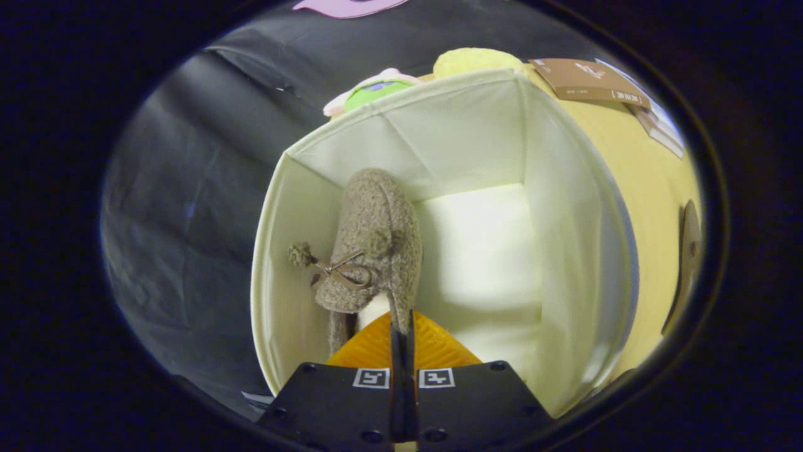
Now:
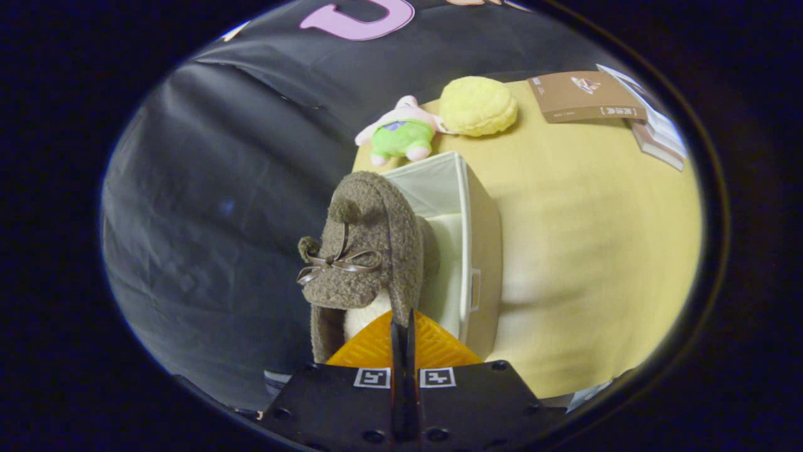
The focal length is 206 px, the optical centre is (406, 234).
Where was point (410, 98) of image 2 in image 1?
[395, 70]
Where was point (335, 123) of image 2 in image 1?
[297, 104]
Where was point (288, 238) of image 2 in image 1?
[238, 240]
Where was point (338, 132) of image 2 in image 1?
[301, 114]
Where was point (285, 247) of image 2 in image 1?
[236, 252]
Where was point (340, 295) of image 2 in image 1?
moved
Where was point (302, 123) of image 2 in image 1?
[263, 103]
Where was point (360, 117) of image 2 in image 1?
[328, 97]
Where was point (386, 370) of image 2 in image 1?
on the gripper
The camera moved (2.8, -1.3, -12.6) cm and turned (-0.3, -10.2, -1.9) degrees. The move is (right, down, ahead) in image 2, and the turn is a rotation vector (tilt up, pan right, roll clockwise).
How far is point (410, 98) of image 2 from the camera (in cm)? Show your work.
Match in image 1: (395, 70)
Lens distortion: too large to triangulate
Estimated depth ≈ 46.2 cm
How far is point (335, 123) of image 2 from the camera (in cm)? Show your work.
Match in image 1: (297, 104)
Lens distortion: too large to triangulate
Estimated depth ≈ 67.7 cm
